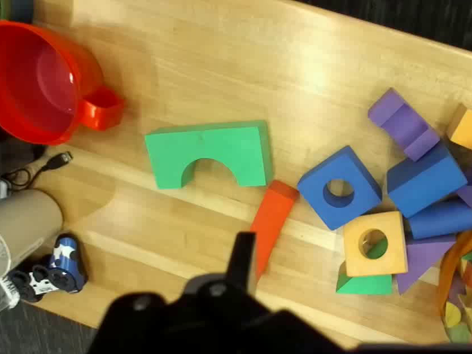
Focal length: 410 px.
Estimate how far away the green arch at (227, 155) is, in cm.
53.3
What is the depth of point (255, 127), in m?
0.49
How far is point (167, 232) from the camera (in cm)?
61.6
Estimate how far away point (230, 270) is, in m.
0.13
